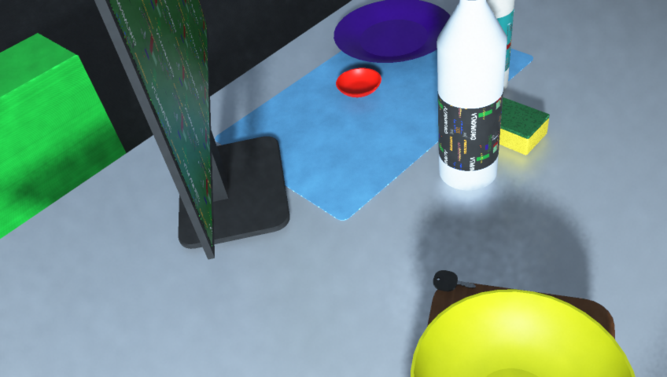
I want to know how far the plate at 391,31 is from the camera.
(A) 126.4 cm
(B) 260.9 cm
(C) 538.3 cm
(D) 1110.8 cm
(A) 126.4 cm

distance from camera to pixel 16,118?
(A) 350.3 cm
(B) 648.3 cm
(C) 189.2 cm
(C) 189.2 cm

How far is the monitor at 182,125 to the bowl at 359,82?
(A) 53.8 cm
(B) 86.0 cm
(A) 53.8 cm

